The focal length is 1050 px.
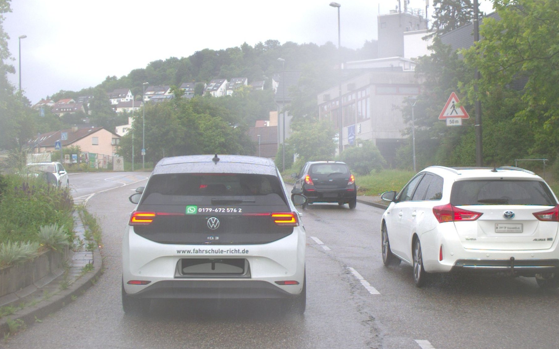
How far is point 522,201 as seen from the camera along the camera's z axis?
11.4 metres

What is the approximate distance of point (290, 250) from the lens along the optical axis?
366 inches

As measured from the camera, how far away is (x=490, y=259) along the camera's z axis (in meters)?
11.3

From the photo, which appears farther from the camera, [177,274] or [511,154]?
[511,154]

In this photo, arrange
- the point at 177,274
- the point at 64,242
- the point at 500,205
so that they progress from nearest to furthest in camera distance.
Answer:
the point at 177,274
the point at 500,205
the point at 64,242

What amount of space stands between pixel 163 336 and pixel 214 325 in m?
0.46

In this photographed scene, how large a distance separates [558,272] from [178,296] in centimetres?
439

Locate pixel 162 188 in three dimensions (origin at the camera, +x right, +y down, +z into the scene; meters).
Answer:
(-1.05, 0.12, 9.50)

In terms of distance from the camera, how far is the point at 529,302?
1142 centimetres

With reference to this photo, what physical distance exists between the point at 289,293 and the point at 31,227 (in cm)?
515

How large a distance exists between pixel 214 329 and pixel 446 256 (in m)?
3.35

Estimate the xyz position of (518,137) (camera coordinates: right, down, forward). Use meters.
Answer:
(12.21, -1.86, 53.91)

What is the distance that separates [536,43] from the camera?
84.6 ft

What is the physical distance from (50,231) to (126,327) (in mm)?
3406

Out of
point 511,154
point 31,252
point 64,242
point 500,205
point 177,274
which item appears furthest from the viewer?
point 511,154

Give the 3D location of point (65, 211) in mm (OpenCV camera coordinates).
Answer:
(-3040, 523, 14973)

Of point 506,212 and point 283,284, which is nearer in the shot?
point 283,284

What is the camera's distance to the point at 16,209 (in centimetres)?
1323

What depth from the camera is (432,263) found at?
460 inches

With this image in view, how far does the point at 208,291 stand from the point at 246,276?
0.35 m

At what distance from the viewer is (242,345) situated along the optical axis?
9.08 meters

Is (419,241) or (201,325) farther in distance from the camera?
(419,241)

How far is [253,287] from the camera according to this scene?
918cm
